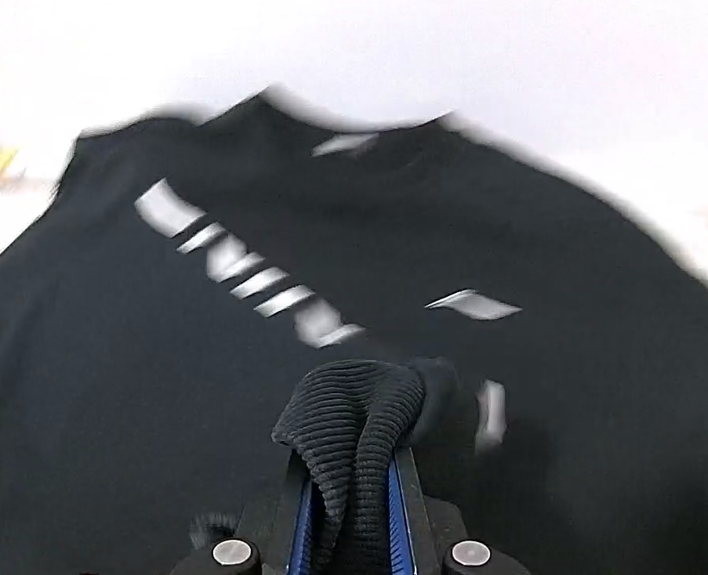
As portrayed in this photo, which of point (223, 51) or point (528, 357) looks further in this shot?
point (223, 51)

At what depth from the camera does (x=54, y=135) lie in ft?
1.493

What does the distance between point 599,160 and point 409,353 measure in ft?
0.844

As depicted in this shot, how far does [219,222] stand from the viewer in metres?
0.349

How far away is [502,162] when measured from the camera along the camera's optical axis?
0.359 m

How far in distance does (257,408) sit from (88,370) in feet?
0.339

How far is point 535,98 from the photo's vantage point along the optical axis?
355 millimetres

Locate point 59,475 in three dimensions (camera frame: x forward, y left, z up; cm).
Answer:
(19.0, 14.2, -8.7)

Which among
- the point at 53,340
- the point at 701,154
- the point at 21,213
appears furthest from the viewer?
the point at 21,213

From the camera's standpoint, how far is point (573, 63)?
0.331 meters

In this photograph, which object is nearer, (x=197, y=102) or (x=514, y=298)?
(x=514, y=298)

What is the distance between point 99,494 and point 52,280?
0.179 metres

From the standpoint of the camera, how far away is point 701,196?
1.166 ft

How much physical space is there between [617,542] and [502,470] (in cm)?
6.4

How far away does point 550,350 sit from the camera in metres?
0.261

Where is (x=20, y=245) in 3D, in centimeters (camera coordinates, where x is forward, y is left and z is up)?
(33.0, 27.1, 4.1)

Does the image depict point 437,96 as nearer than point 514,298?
No

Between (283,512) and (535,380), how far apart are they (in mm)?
195

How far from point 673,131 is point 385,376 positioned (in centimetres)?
37.6

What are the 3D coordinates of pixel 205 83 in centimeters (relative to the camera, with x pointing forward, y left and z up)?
(40.5, 13.5, 18.9)

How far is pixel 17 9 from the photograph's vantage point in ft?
1.240

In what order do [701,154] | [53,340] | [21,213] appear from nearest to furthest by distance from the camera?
[53,340] → [701,154] → [21,213]

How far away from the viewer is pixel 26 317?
0.887 ft
